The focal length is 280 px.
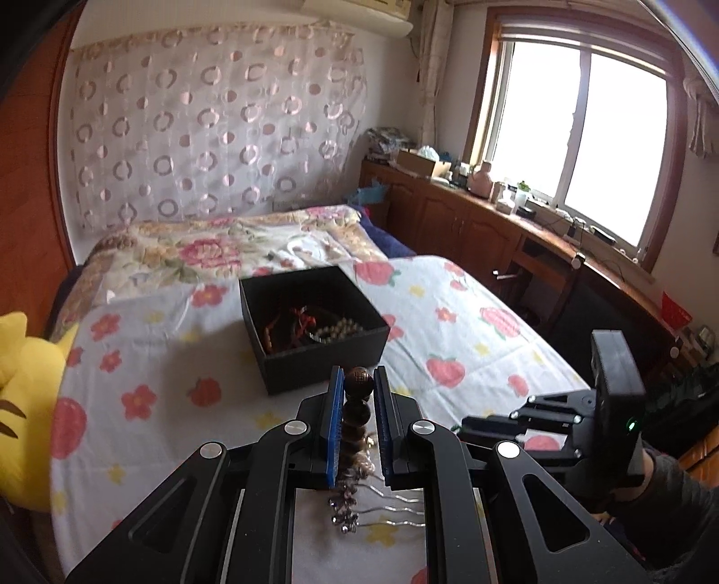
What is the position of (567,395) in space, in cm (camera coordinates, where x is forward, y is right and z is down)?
(19.7, 19.8, 8.5)

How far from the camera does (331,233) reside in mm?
1239

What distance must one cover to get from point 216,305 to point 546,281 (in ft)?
4.455

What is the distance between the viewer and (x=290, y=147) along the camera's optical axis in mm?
1774

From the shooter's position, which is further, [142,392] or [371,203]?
[371,203]

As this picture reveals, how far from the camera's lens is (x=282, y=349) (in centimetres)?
29.2

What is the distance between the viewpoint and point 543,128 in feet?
4.120

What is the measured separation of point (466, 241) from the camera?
1488 millimetres

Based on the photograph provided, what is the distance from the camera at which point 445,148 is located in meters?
1.867

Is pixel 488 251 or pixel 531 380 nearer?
pixel 531 380

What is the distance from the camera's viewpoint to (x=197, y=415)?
21.1 cm

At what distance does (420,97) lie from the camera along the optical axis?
173.4cm

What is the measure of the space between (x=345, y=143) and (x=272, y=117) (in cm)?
63.1

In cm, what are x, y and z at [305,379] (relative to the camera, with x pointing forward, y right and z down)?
(25.5, -5.1, 7.1)

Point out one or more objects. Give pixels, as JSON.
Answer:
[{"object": "yellow plush toy", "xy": [27, 404]}]

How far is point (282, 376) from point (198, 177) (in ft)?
6.411

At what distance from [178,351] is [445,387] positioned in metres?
0.303

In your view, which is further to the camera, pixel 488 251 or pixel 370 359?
pixel 488 251
